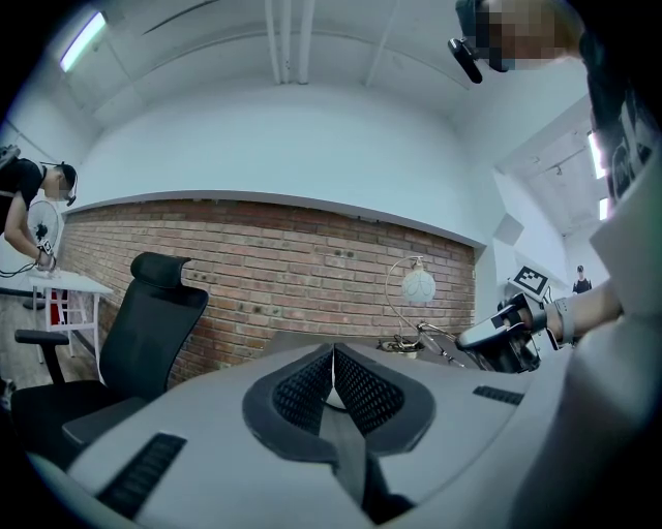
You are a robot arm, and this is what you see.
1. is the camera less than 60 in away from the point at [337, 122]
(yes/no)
Yes.
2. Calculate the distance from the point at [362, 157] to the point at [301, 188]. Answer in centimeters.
44.3
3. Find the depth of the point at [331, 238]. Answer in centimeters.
88.5
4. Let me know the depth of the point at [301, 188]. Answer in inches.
30.0
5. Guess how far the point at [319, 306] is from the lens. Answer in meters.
0.809
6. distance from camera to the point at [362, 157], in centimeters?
84.1
